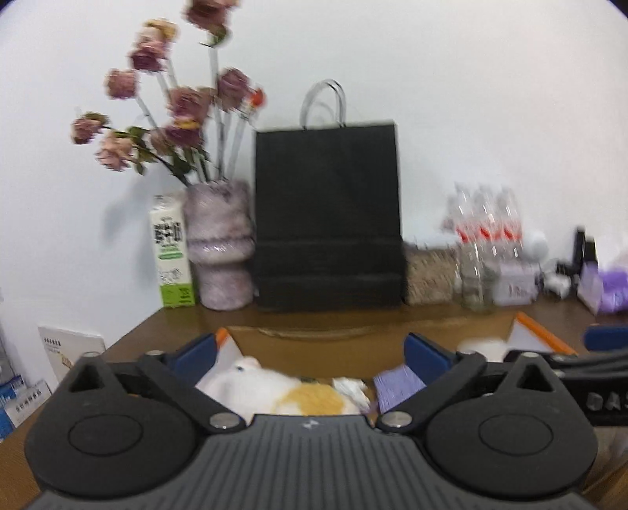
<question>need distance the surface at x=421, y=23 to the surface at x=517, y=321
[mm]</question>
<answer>660 mm</answer>
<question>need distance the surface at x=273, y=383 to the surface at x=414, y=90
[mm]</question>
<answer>613 mm</answer>
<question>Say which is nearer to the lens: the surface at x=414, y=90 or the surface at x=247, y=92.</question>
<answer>the surface at x=247, y=92</answer>
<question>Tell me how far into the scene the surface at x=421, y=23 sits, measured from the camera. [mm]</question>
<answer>475 mm</answer>
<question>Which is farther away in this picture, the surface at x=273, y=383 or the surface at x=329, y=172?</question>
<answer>the surface at x=329, y=172</answer>
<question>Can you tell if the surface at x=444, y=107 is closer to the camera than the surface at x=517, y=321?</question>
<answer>nope</answer>
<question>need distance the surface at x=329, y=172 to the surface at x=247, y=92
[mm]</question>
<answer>191 mm</answer>
